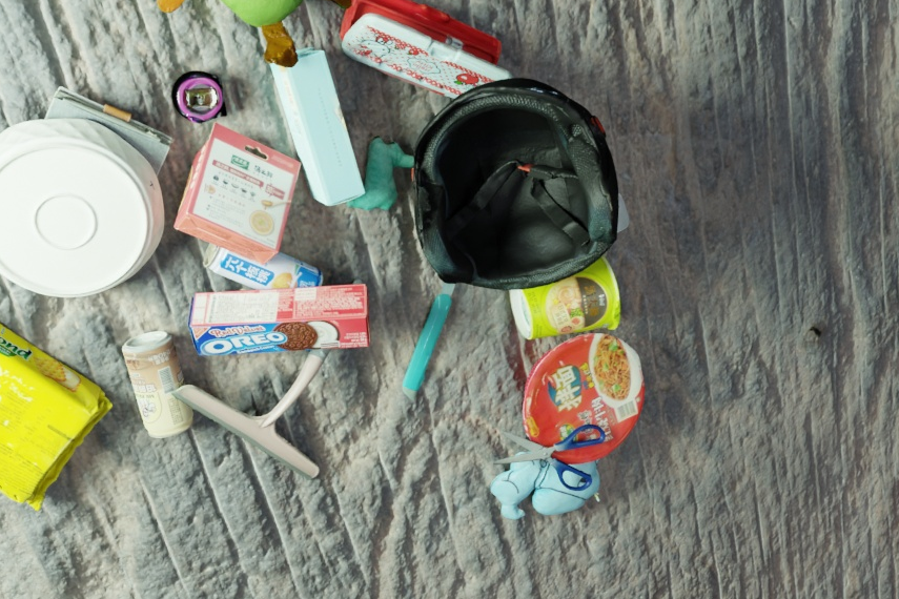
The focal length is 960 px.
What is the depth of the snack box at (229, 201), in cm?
110.5
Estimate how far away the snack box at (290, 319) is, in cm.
113.5
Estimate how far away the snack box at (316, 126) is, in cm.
111.9
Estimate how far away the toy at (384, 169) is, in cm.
118.8
